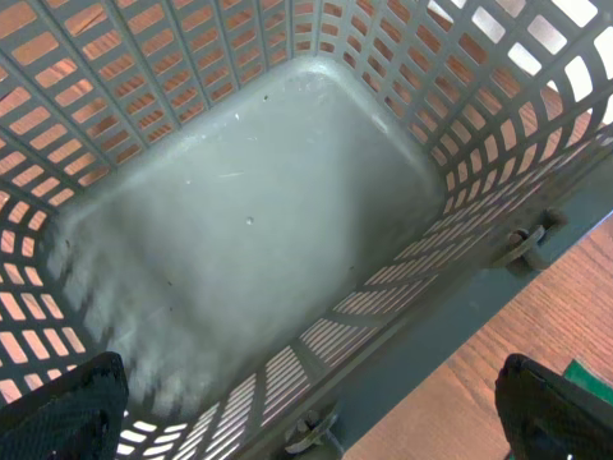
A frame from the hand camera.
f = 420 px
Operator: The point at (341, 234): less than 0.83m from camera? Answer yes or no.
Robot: yes
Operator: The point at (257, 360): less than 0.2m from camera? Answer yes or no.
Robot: no
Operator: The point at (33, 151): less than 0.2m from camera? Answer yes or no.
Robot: no
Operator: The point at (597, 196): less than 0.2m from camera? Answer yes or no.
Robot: yes
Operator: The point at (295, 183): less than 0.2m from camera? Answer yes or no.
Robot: no
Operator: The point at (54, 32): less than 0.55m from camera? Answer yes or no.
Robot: yes
